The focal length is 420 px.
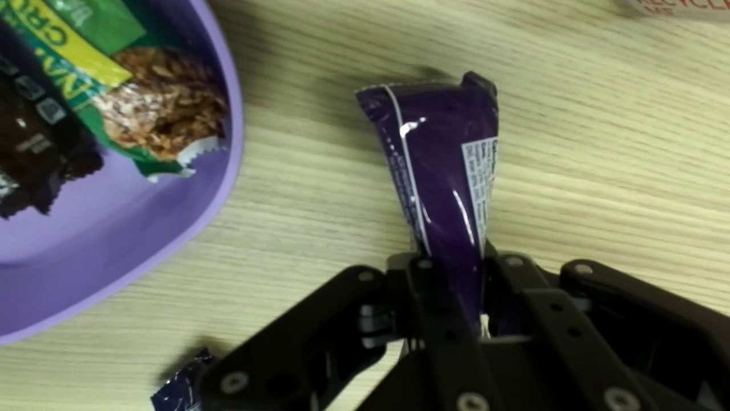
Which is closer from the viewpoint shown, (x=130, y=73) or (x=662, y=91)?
(x=130, y=73)

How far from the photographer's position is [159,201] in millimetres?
165

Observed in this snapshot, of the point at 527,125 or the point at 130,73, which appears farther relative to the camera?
the point at 527,125

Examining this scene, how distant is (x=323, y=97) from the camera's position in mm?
158

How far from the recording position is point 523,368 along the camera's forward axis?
85 mm

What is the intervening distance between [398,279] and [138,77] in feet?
0.315

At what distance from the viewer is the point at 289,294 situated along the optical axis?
20.1 cm

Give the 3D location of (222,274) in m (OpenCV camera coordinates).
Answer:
(-0.067, 0.034, 0.191)

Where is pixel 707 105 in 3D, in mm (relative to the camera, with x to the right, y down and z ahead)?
(144, -40, 177)

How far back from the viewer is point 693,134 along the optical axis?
182 millimetres

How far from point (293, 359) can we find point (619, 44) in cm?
16.3

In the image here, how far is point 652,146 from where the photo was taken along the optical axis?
0.183 m

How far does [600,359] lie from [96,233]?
0.181 meters

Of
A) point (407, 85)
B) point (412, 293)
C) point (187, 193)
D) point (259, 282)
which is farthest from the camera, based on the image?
point (259, 282)

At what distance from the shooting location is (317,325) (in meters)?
0.100

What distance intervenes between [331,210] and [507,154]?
7.9 cm

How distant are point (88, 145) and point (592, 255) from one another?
22.5cm

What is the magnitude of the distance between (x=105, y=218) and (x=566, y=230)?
0.671 ft

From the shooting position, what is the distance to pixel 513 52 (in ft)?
0.517

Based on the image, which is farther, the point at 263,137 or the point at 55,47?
the point at 263,137

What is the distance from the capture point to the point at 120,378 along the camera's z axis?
21.3 centimetres

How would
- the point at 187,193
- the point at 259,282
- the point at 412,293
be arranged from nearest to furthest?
1. the point at 412,293
2. the point at 187,193
3. the point at 259,282

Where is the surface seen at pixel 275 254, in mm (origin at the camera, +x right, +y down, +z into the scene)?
(-43, 25, 189)
